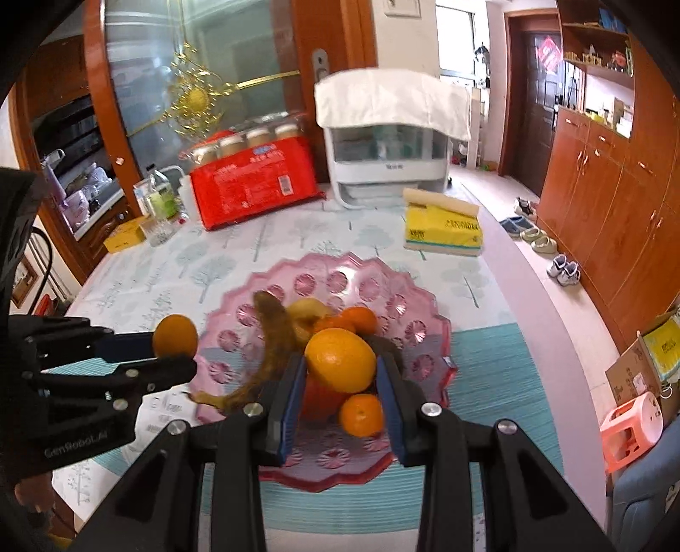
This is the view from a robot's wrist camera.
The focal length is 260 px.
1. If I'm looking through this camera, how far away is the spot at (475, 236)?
Roughly 38 centimetres.
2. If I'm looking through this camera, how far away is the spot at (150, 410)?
Roughly 26 centimetres.
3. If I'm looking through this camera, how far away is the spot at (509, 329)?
Roughly 30 centimetres.
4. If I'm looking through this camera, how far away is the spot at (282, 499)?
Roughly 19 centimetres.
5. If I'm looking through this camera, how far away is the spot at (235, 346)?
Roughly 29 centimetres.
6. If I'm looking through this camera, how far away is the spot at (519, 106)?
Roughly 178 centimetres.
